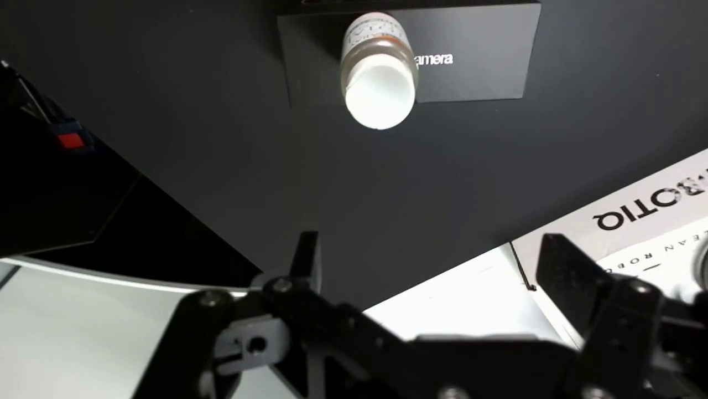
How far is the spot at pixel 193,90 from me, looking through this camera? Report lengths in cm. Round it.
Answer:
approx. 45 centimeters
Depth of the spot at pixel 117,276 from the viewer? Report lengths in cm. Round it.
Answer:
approx. 101 centimeters
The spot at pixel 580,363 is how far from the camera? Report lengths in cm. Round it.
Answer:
approx. 8 centimeters
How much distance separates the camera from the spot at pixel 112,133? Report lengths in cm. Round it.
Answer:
approx. 49 centimeters
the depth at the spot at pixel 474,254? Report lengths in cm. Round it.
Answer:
approx. 61 centimeters
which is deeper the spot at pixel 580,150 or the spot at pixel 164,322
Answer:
the spot at pixel 164,322
